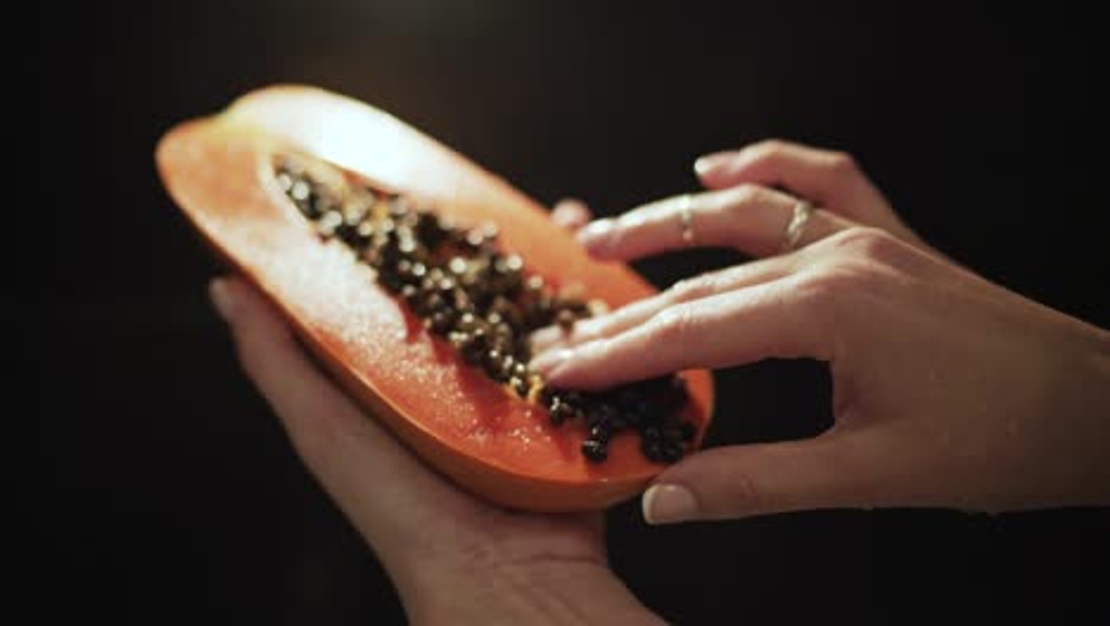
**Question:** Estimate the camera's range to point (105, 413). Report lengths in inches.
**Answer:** 22.2 inches, roughly.

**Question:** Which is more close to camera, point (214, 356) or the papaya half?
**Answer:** The papaya half.

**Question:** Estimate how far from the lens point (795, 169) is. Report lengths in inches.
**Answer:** Around 19.1 inches.

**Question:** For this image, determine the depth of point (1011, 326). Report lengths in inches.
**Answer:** Looks like 15.3 inches.

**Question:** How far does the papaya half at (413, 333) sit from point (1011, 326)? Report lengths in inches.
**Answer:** Roughly 6.4 inches.

